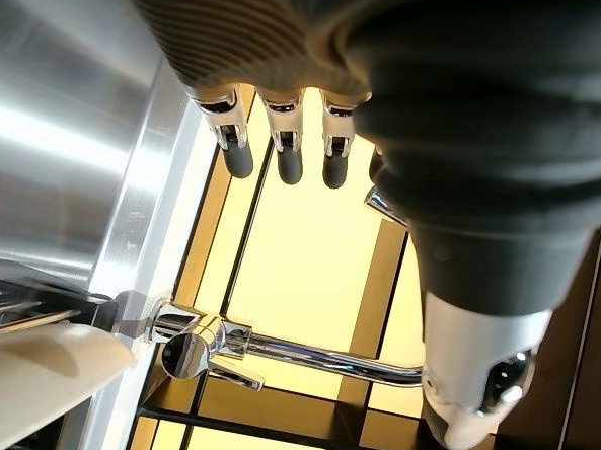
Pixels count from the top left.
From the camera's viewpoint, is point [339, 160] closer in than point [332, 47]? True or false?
False.
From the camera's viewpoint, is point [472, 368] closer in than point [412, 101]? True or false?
False.
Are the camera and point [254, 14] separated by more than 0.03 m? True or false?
True.
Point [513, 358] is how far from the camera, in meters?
0.074
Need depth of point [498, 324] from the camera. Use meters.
0.071
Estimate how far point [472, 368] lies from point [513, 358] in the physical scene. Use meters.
0.010
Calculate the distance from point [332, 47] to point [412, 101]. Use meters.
0.020
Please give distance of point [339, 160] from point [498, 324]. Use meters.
0.133
